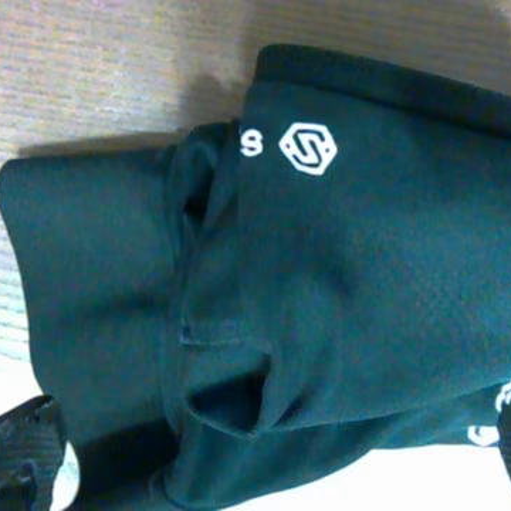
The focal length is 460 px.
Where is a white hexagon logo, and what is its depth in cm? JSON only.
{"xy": [305, 142], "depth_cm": 14.4}
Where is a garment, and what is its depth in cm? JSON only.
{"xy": [312, 276], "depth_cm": 14.3}
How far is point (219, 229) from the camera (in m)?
0.151
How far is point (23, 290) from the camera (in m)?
0.185
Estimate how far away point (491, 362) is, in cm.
14.8
